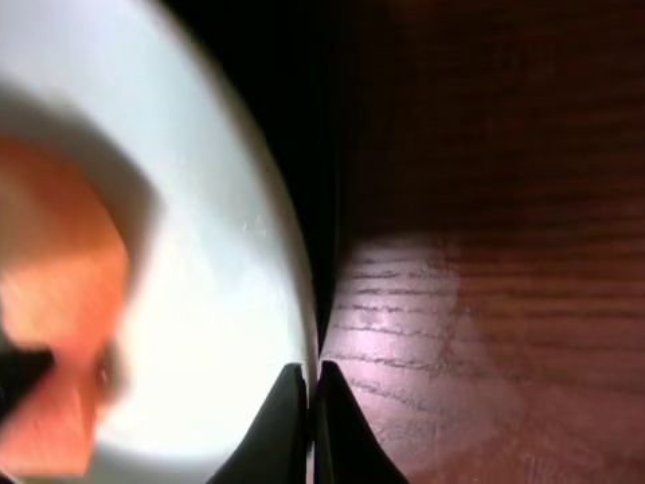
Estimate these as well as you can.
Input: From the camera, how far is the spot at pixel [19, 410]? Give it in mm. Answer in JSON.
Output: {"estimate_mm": 117}
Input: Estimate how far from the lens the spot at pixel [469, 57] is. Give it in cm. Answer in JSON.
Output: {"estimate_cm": 9.8}
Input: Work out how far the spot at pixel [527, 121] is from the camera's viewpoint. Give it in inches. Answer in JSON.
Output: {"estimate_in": 3.9}
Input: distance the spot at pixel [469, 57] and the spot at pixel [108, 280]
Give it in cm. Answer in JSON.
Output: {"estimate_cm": 11.2}
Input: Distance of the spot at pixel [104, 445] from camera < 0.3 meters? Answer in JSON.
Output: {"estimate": true}
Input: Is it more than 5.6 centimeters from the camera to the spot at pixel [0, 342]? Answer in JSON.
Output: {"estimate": true}
